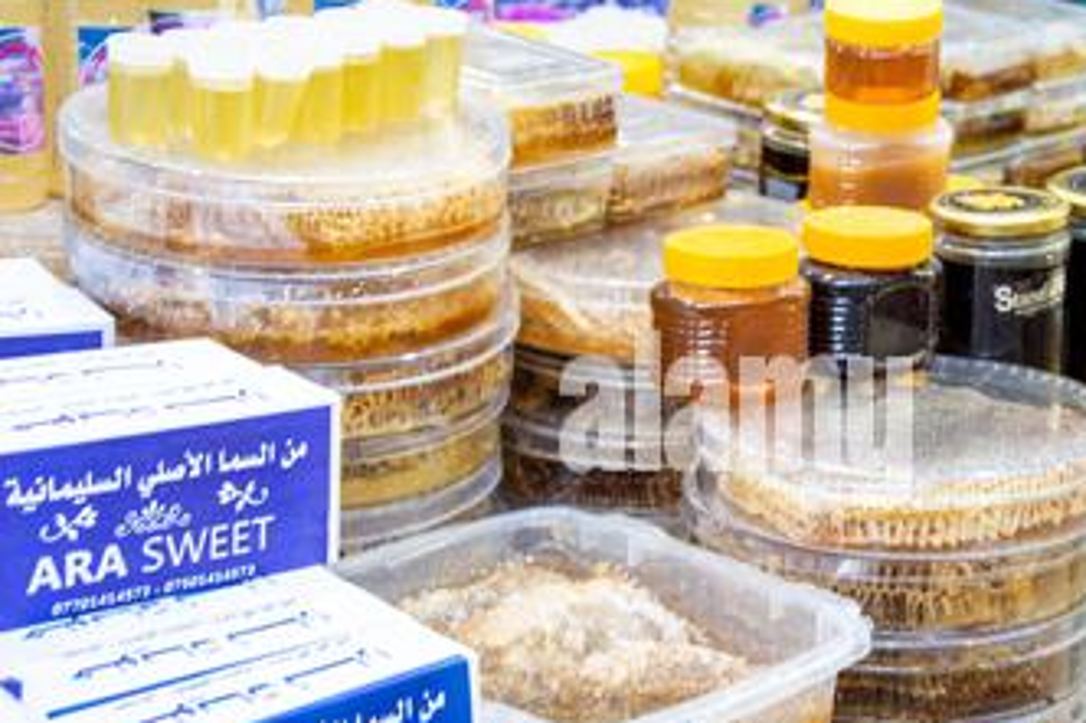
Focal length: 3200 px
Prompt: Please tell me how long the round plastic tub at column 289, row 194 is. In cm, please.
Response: 20.6

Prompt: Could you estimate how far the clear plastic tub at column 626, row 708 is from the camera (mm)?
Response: 1415

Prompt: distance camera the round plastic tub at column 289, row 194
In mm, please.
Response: 1499

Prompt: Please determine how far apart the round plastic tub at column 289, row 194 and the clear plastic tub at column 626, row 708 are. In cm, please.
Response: 29.6

